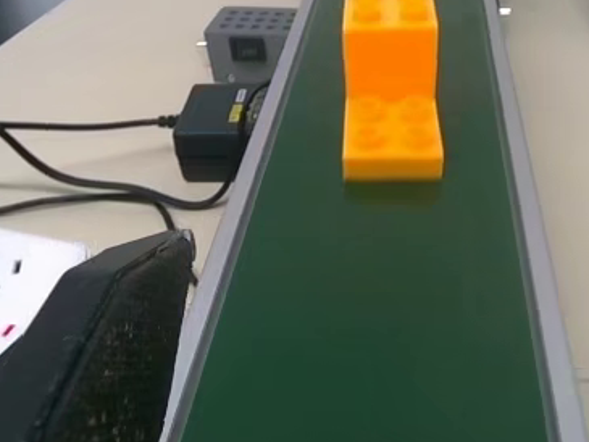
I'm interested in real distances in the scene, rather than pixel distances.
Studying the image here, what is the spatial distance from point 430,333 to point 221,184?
192 millimetres

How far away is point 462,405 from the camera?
143 mm

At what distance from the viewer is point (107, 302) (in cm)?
7.3

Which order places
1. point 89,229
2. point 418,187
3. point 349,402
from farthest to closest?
point 89,229 > point 418,187 > point 349,402

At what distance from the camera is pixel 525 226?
18.5 cm

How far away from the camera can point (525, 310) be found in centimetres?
16.2

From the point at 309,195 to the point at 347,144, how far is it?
2.1 centimetres

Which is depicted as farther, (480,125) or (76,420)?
(480,125)

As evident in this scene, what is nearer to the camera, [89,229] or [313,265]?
[313,265]

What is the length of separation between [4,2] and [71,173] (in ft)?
1.769

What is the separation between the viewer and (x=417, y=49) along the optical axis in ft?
0.669

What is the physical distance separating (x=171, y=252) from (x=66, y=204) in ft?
0.840

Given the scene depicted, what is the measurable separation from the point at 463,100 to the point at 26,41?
0.384 meters

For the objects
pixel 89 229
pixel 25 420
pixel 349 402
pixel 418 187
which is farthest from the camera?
pixel 89 229

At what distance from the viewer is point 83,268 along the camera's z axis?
82mm

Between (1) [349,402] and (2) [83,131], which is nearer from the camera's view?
(1) [349,402]

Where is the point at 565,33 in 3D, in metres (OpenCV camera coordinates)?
(0.207, -0.144, 0.462)

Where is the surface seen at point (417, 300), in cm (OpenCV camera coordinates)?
(3.3, 2.1, 16.8)

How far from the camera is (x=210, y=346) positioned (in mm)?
163

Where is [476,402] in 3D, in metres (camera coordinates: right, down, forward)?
(0.042, 0.042, 0.143)

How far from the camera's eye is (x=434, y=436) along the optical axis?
138 mm

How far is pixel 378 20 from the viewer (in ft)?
0.669

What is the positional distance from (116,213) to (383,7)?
176 millimetres
